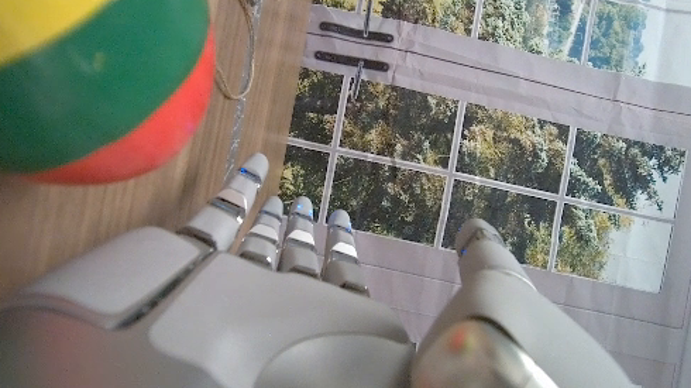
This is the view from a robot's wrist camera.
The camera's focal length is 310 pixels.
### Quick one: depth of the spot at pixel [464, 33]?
Roughly 21.1 inches.

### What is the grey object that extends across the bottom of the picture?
It is a robotic hand with jointed fingers.

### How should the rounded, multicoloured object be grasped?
The fingers should be curved around its rounded sides and closed gently so that it does not slip or roll away.

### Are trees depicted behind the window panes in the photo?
Yes, trees are depicted behind the window panes.

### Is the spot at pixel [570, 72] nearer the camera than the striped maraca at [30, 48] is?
No.

